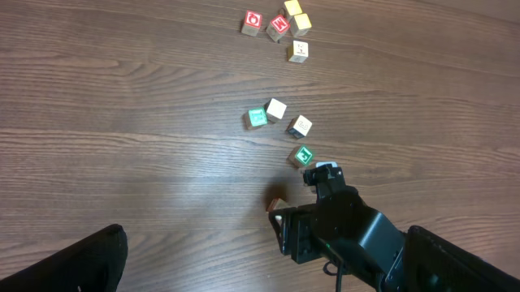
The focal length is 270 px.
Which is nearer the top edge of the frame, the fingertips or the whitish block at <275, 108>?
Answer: the whitish block at <275, 108>
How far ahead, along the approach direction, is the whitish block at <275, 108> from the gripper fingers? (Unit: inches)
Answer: 15.2
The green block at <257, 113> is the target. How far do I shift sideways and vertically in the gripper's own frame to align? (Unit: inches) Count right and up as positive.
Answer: (-0.3, -3.1)
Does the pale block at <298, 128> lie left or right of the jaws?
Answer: right
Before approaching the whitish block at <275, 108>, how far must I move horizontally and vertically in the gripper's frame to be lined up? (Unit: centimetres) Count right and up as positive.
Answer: (+2.5, -7.5)
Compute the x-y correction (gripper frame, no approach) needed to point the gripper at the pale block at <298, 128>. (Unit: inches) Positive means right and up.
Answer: (+2.7, -4.4)
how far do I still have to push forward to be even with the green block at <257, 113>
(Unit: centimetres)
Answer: 37.1
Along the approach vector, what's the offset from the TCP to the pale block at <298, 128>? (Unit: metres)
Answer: 0.378
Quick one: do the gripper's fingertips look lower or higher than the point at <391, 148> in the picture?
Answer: lower
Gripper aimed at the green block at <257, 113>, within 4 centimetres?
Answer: no
